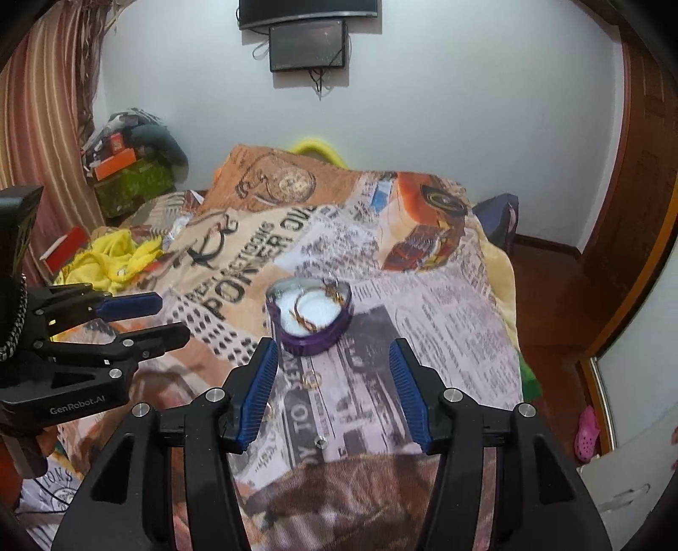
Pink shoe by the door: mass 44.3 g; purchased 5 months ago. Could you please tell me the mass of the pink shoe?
44.3 g
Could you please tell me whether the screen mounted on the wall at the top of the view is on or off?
The screen appears to be off.
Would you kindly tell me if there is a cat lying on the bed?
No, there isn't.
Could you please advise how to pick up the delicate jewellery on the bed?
Gently, with a light grip.
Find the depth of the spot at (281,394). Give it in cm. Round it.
around 22 centimeters
